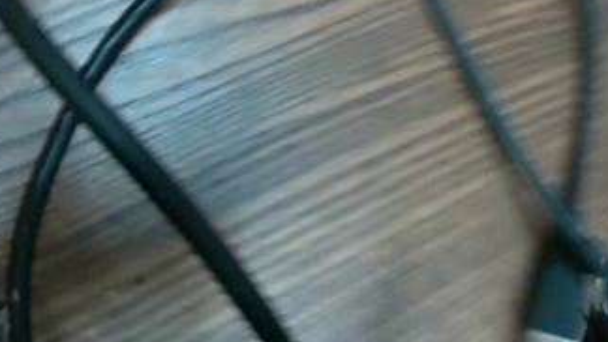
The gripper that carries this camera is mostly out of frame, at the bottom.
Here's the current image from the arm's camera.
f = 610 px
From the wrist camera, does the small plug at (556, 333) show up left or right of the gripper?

Right, as far as I can tell.

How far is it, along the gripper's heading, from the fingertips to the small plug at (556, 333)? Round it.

The small plug at (556, 333) is 2 in ahead.

